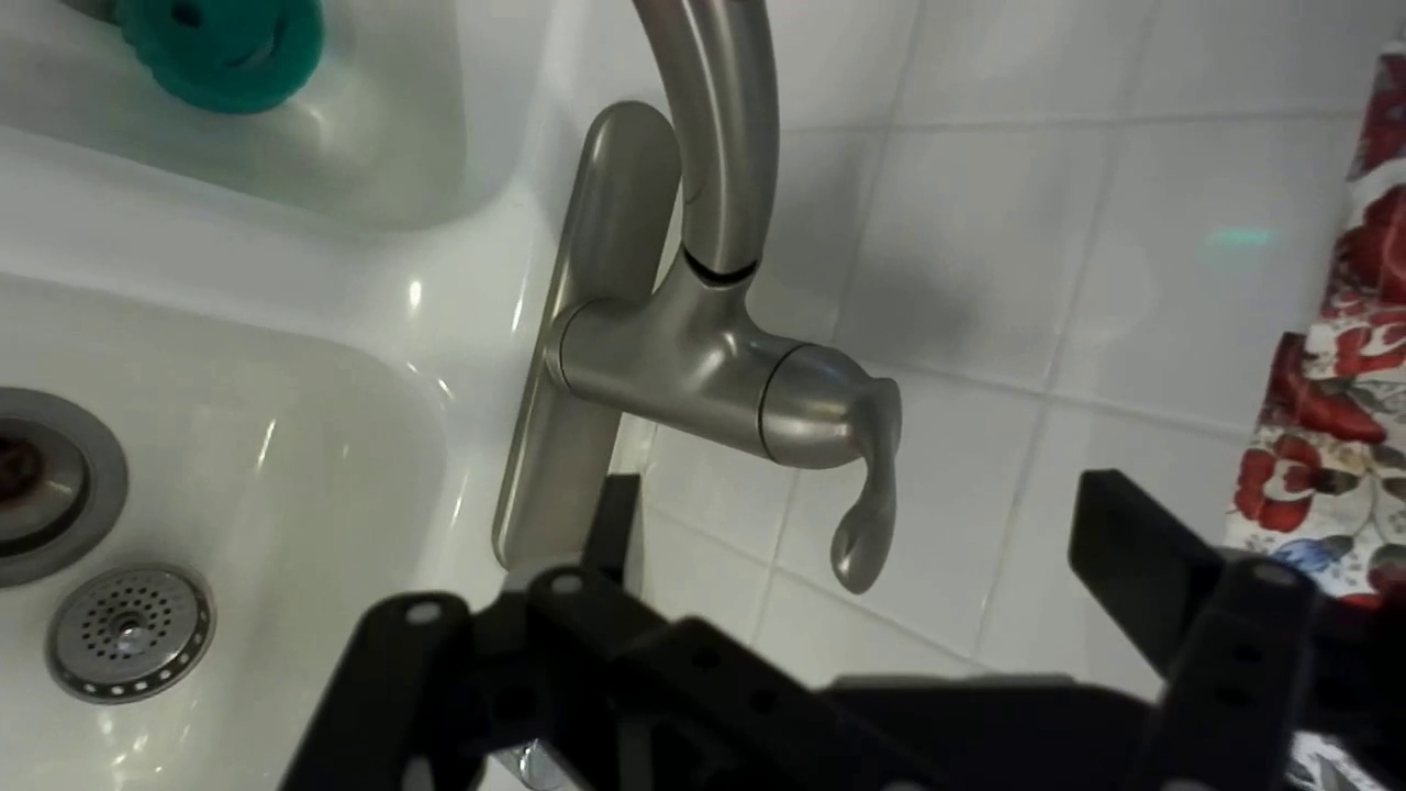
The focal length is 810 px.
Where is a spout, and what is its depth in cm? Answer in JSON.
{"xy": [710, 34], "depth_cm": 21.0}
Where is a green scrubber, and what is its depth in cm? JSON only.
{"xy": [226, 51], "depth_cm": 43.5}
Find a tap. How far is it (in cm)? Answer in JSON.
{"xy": [666, 358], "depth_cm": 33.9}
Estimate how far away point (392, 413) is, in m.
0.40
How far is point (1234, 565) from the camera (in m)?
0.12
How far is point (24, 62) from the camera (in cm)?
40.2
